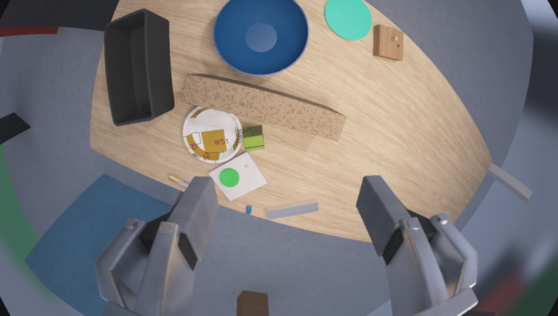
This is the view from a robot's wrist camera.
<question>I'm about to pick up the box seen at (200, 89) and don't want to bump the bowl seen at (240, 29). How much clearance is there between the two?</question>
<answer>14 mm.</answer>
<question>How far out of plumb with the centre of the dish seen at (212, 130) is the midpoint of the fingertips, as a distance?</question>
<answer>107 mm.</answer>
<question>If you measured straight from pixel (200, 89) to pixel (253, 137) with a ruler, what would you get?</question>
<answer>104 mm.</answer>
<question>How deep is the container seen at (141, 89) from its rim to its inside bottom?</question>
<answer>73 mm.</answer>
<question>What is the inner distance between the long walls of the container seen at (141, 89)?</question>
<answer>79 mm.</answer>
